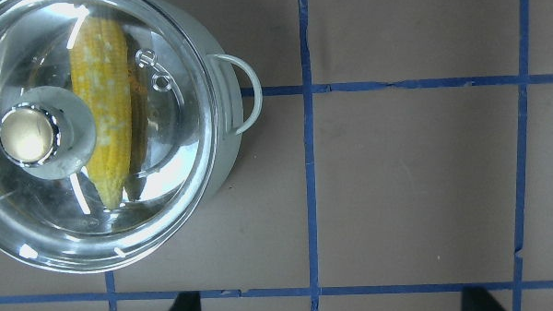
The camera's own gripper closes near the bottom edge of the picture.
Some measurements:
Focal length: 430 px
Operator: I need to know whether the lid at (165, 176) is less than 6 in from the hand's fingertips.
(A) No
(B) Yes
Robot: A
